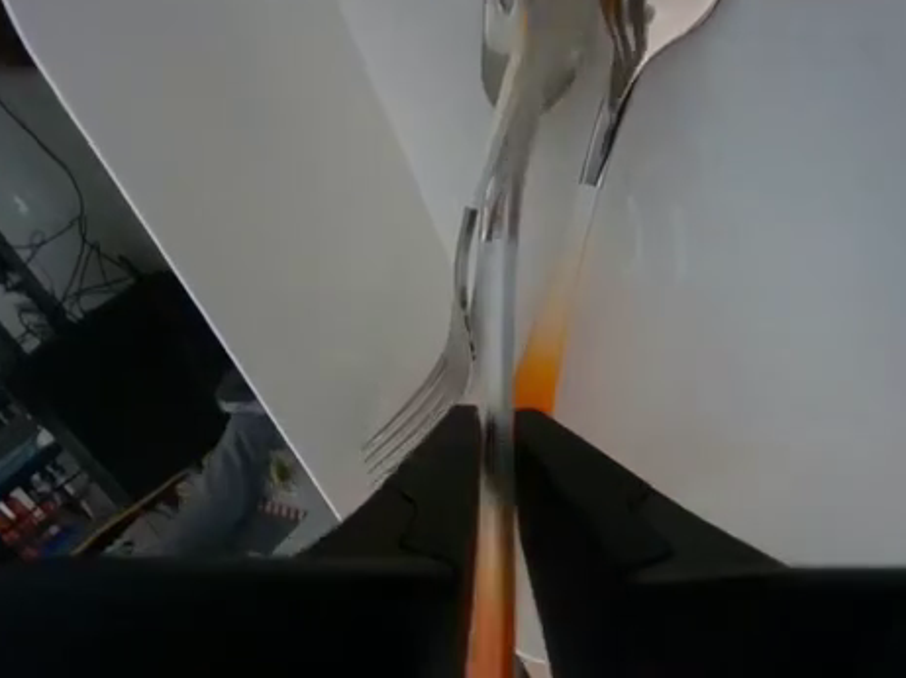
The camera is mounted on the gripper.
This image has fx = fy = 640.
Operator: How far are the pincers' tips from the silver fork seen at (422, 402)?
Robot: Approximately 81 millimeters.
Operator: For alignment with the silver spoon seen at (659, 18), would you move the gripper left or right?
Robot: I'd say right.
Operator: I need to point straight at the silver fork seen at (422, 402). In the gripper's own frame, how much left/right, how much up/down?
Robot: It's 18 millimeters left and 29 millimeters down.
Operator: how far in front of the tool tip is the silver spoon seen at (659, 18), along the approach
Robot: 49 millimeters along the approach axis.
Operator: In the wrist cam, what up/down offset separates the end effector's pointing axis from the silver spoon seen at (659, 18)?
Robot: A correction of 72 millimeters up.
